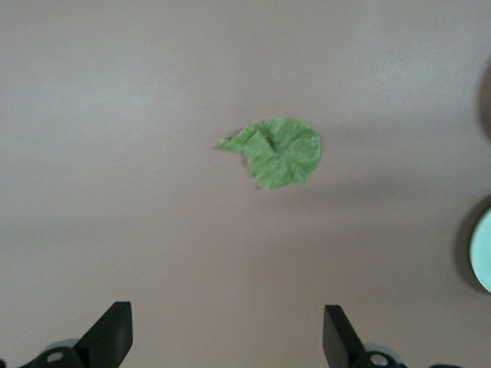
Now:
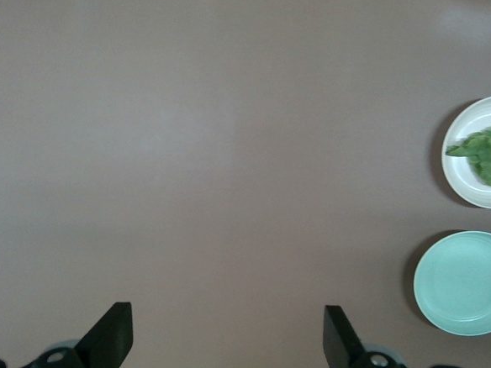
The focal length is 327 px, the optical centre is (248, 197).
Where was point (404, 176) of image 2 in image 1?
[452, 135]
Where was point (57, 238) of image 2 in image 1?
[38, 283]
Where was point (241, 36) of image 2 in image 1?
out of view
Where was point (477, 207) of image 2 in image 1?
out of view
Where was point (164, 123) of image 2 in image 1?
[144, 117]
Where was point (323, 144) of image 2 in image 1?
[352, 110]
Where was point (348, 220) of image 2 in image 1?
[391, 197]
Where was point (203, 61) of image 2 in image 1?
[181, 23]
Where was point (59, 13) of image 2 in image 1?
out of view
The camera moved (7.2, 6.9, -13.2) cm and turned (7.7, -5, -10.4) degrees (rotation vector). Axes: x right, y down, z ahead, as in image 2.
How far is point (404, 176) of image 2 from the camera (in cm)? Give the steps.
In image 1: (452, 135)
Lens distortion: small
Without the rotation = (452, 135) rotated by (-7.7, 5, 10.4) degrees = (496, 219)
Shift in x = 496 − 404 = 92 px
Pixels from centre = 496 − 248 = 248 px
Depth = (focal length × move right − pixels from centre × move ahead) / shift = (327 × 7.2 − 248 × (-13.2)) / 92 = (2354.4 − (-3273.6)) / 92 = 5628 / 92 = 61.2 cm
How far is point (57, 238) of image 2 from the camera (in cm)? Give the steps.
In image 1: (38, 283)
Lens distortion: small
Without the rotation = (38, 283) rotated by (-7.7, 5, 10.4) degrees = (54, 289)
Shift in y = 289 − 238 = 51 px
Pixels from centre = 289 − 197 = 92 px
Depth = (focal length × move down − pixels from centre × move ahead) / shift = (327 × 6.9 − 92 × (-13.2)) / 51 = (2256.3 − (-1214.4)) / 51 = 3470.7 / 51 = 68.1 cm
